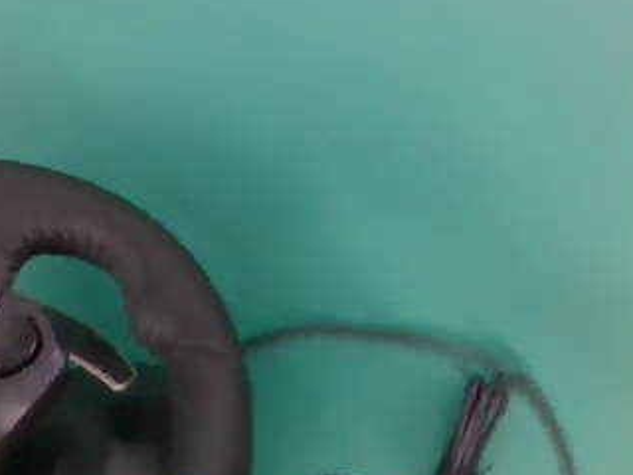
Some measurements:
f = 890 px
The estimated depth of pixel (x=426, y=74) from the camera is 18.0 inches.
The estimated depth of pixel (x=129, y=2) from the camera is 17.6 inches.
The estimated depth of pixel (x=546, y=388) from the camera is 18.3 inches.
